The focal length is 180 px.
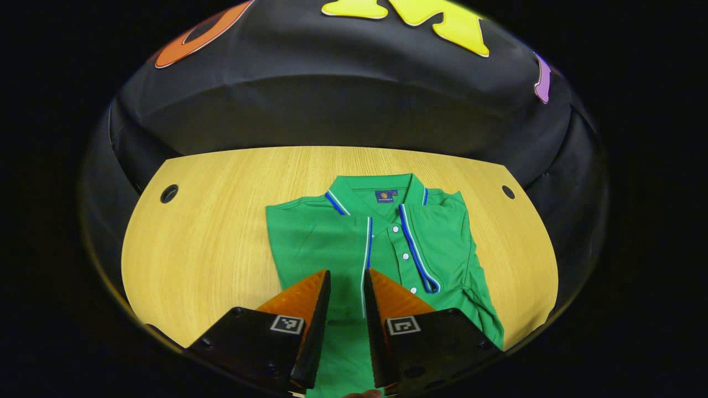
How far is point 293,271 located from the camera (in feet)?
0.598

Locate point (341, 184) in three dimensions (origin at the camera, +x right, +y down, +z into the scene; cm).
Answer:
(-1.8, -3.3, 27.2)

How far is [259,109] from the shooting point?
0.251 meters

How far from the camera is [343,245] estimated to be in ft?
0.699

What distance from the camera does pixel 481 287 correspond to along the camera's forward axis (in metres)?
0.165

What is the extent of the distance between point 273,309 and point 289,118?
332 mm

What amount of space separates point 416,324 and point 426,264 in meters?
0.147

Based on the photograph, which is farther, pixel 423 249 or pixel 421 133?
pixel 421 133

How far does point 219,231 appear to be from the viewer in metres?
0.196

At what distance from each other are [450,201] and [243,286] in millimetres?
335

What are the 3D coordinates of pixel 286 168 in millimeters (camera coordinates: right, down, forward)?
(-118, -70, 293)

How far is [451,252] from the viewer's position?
0.682 feet

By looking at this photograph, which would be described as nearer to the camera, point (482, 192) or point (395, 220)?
point (395, 220)

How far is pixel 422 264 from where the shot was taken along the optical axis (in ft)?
0.636

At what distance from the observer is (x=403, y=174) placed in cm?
30.1

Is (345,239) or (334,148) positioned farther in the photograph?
(334,148)

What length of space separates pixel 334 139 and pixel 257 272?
0.303 meters

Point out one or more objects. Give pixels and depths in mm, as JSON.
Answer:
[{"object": "green polo shirt", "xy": [310, 243], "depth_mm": 210}, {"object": "wooden table", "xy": [210, 232], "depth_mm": 191}]
